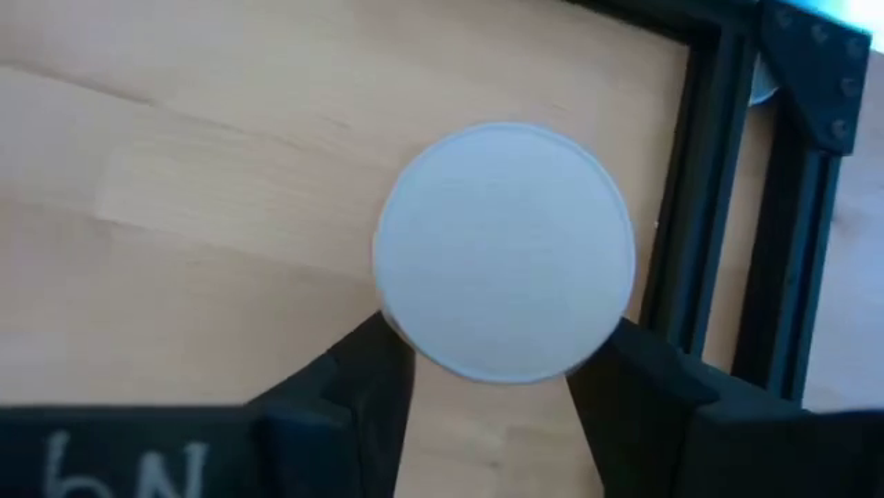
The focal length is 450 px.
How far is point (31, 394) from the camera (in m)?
0.159
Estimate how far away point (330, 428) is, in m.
0.054
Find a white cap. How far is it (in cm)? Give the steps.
Position in the image: (504, 244)
Endpoints: (375, 253), (634, 253)
Size in pixels = 634 − 375 = 259 px
True size ≈ 4.4 cm
Distance from the camera = focal length × true size / size in pixels = 450 × 4.4 / 259 = 7.6 cm
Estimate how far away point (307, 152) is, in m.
0.183
